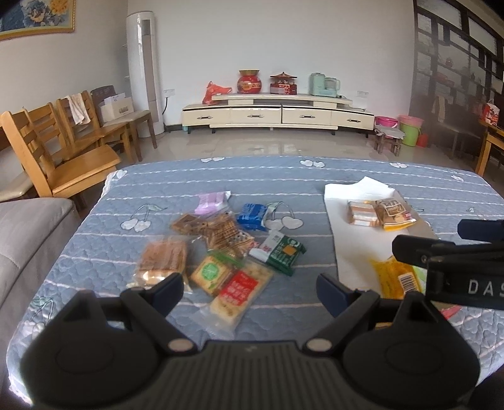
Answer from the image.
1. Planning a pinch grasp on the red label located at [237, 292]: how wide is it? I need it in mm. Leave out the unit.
27
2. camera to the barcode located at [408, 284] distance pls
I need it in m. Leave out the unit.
0.220
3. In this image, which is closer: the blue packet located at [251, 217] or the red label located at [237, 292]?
red label
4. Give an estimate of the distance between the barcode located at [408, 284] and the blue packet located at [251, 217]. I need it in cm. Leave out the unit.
23.9
